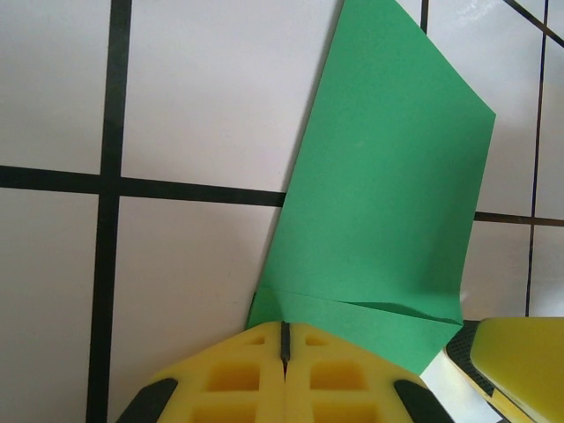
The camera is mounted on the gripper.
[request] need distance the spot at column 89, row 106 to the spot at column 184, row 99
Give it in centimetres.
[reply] 2.0 cm
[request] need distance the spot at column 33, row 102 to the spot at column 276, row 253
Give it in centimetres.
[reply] 6.2 cm
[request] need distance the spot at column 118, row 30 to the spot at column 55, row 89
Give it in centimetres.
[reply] 1.8 cm
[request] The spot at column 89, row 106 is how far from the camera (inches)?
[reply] 2.7 in
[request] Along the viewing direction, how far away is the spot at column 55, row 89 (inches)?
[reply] 2.6 in
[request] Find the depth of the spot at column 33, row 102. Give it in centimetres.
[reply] 6.4 cm
